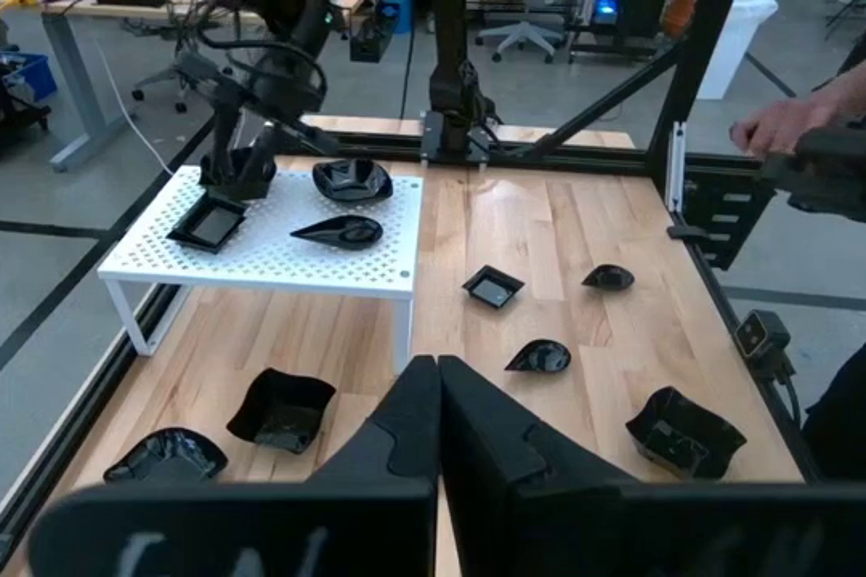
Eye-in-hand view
The small square black dish at (x=276, y=422) would vanish from the frame earliest under a pan in which direction, right or left? -> Right
Which image half, left or right, should the arm drop a lid in so it is on the other side from the small square black dish at (x=276, y=422)? -> Right
